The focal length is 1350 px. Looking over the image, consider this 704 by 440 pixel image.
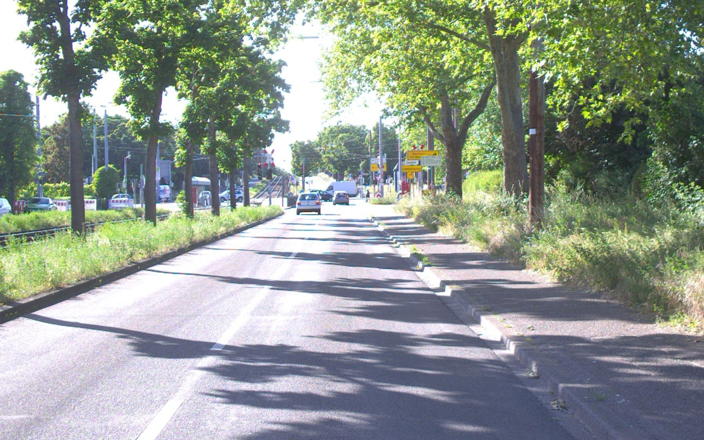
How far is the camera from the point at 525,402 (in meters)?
9.66

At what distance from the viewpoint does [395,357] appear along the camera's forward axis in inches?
478

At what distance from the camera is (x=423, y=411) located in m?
9.31

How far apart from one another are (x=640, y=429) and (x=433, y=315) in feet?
27.0

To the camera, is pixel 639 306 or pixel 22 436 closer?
pixel 22 436

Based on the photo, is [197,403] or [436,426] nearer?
[436,426]

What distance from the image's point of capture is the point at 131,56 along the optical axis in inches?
1175

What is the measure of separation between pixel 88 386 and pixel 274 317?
5.67 meters

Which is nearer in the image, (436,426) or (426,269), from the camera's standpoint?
(436,426)

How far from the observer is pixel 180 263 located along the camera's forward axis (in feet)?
89.9

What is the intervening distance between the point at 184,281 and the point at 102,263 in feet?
4.53

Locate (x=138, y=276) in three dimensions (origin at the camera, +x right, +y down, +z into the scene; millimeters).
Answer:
(-3665, 973, 23217)

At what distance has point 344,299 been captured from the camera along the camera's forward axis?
61.3ft

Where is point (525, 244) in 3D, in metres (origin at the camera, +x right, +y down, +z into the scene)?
(3.25, 0.46, 25.29)

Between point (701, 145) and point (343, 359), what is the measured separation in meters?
30.0

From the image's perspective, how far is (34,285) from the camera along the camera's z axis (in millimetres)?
18556

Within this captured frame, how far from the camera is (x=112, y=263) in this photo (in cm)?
2282

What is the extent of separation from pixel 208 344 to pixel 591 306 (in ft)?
16.2

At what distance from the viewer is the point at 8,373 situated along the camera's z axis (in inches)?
442

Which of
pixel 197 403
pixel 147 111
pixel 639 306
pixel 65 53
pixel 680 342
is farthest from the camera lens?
pixel 147 111

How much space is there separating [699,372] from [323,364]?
124 inches

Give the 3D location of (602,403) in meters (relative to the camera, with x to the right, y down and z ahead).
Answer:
(1.68, 1.23, 9.08)

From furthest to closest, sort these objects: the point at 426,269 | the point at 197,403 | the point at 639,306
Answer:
1. the point at 426,269
2. the point at 639,306
3. the point at 197,403
